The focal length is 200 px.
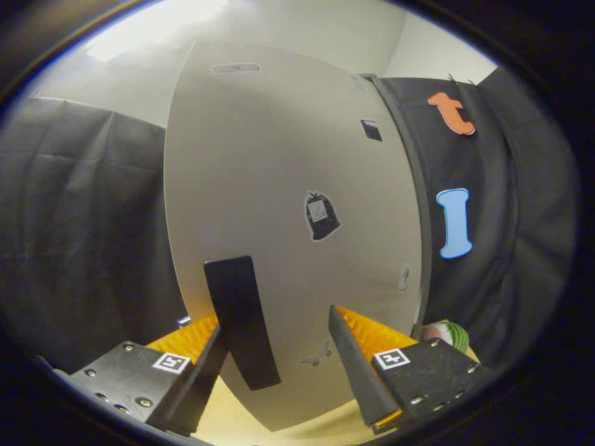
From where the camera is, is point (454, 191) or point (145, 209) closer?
point (454, 191)

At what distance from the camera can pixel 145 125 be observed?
2.356 ft

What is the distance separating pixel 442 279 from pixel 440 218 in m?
0.274

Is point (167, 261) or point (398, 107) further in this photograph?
point (167, 261)

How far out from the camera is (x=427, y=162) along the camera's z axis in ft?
2.047

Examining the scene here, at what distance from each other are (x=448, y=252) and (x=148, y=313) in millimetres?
1236

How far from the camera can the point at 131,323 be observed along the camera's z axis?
48.8 cm

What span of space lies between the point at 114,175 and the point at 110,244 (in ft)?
1.090

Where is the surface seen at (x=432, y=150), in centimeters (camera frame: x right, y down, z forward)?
(52.2, -32.5, 60.7)

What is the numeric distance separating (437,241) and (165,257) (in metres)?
1.153

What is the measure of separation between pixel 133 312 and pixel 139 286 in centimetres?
13.2

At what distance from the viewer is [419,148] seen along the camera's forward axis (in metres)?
0.628

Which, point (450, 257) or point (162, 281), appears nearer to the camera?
point (450, 257)

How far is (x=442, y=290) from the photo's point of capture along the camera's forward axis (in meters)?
0.631

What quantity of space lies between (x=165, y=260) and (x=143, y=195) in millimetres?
360

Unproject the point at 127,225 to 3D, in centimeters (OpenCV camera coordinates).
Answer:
(-69.1, 0.4, 61.6)

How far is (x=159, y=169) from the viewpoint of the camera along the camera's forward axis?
825mm

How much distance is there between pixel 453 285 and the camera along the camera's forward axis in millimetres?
609

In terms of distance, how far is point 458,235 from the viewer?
0.598 meters

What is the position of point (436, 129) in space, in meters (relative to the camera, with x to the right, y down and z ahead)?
(0.558, -0.430, 0.582)

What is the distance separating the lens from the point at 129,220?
2.073 feet
